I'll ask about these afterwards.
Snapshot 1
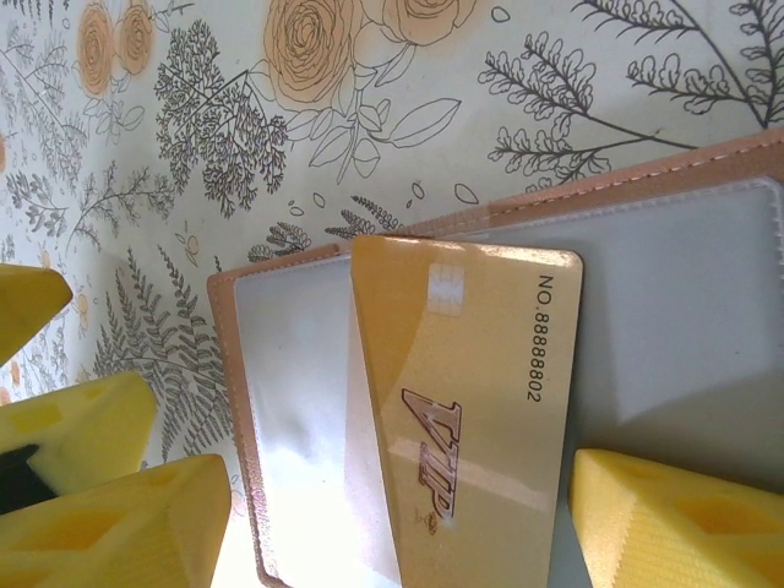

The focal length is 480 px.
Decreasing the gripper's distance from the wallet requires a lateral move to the right.
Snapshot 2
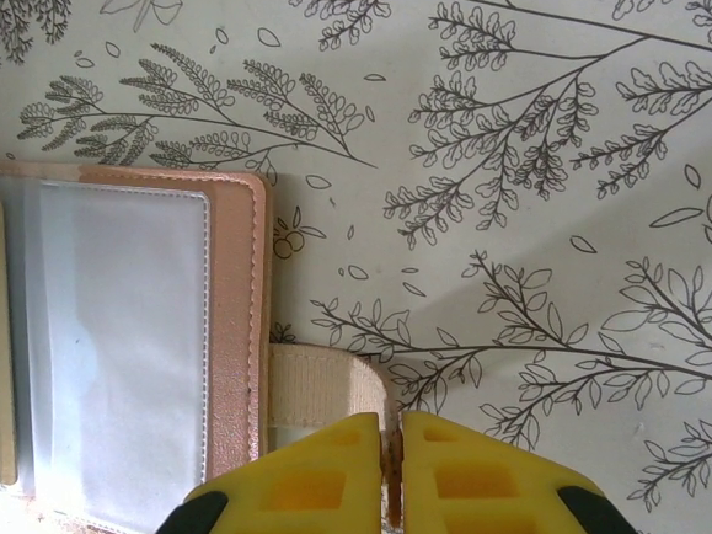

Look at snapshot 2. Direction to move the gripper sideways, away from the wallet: right.
